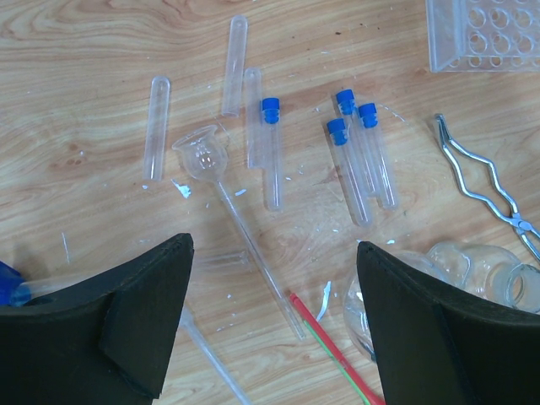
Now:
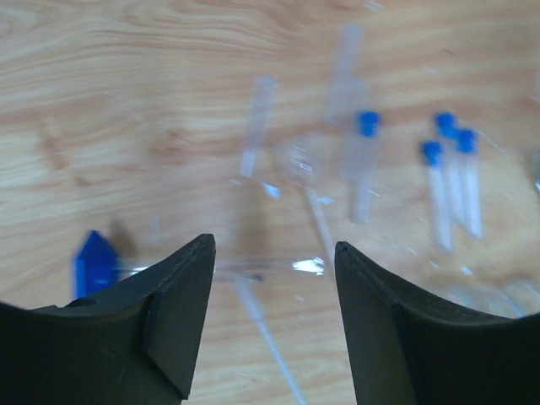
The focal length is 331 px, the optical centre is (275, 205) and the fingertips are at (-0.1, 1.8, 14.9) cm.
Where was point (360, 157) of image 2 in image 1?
[268, 144]
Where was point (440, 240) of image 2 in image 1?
[359, 215]
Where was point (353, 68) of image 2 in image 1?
[248, 59]
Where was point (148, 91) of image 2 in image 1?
[39, 106]
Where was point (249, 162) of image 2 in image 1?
[155, 165]
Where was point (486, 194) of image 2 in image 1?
[396, 163]
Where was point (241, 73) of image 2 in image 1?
[135, 77]
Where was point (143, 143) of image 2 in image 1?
[42, 160]
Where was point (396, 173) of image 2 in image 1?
[307, 156]
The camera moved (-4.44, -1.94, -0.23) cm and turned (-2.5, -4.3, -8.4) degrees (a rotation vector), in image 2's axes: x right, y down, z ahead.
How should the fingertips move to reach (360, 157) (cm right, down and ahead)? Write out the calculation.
In image 1: (268, 144)
Lens distortion: small
Corrected for the turn = (268, 144) rotated by (2.5, 4.3, 8.4) degrees = (303, 130)
Shift in x = 303 - 360 = -57 px
Pixels from centre = 303 - 275 = 28 px
Depth = (focal length × move right - pixels from centre × move ahead) / shift = (331 × (-4.44) - 28 × (-0.23)) / (-57) = (-1469.64 - (-6.44)) / (-57) = -1463.2 / (-57) = 25.7 cm
Right of the camera = (x - centre x) × depth / focal length = (360 - 275) × 25.7 / 331 = 6.6 cm
Down from the camera = (y - centre y) × depth / focal length = (157 - 205) × 25.7 / 331 = -3.7 cm
Offset = (right, down, depth) - fingertips = (6.6, -3.7, 25.7) - (-0.1, 1.8, 14.9) = (6.7, -5.5, 10.8) cm
If I closed now, would that point be between the fingertips? no
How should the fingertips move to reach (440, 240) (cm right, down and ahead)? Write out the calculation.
In image 1: (359, 215)
Lens distortion: small
Corrected for the turn = (359, 215) rotated by (2.5, 4.3, 8.4) degrees = (384, 215)
Shift in x = 384 - 440 = -56 px
Pixels from centre = 384 - 275 = 109 px
Depth = (focal length × move right - pixels from centre × move ahead) / shift = (331 × (-4.44) - 109 × (-0.23)) / (-56) = (-1469.64 - (-25.07)) / (-56) = -1444.57 / (-56) = 25.8 cm
Right of the camera = (x - centre x) × depth / focal length = (440 - 275) × 25.8 / 331 = 12.9 cm
Down from the camera = (y - centre y) × depth / focal length = (240 - 205) × 25.8 / 331 = 2.7 cm
Offset = (right, down, depth) - fingertips = (12.9, 2.7, 25.8) - (-0.1, 1.8, 14.9) = (13.0, 0.9, 10.9) cm
If I closed now, would that point be between the fingertips? no
